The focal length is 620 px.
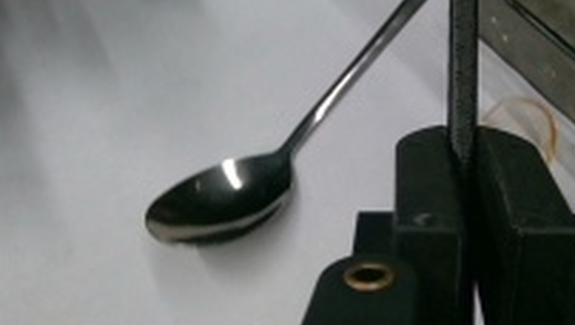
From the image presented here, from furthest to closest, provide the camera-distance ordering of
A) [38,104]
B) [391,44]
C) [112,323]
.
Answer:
[38,104] → [391,44] → [112,323]

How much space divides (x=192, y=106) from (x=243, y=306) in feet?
0.28

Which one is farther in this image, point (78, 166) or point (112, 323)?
point (78, 166)

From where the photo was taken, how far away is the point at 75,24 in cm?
29.0

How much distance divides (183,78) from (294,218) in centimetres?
8.3

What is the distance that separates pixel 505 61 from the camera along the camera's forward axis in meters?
0.21

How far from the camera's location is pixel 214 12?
272mm

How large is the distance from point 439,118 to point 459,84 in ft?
0.40

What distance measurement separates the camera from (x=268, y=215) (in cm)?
19.9

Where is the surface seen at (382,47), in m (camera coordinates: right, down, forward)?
(0.037, -0.045, 0.236)

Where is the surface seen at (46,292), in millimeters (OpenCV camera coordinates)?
(-75, 41, 214)

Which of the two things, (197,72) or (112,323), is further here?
(197,72)

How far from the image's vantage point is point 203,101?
0.799 feet

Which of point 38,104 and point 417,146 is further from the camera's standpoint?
point 38,104

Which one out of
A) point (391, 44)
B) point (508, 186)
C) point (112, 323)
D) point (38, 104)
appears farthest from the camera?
point (38, 104)

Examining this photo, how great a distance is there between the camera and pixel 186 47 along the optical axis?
263 mm

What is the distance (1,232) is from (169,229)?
7.6cm

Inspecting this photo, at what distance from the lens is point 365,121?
218mm

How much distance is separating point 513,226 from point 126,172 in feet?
0.60

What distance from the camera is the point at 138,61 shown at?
266 millimetres

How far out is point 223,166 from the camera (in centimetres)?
21.5

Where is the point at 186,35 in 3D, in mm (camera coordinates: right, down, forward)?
(-41, -53, 268)

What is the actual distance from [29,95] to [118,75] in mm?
37
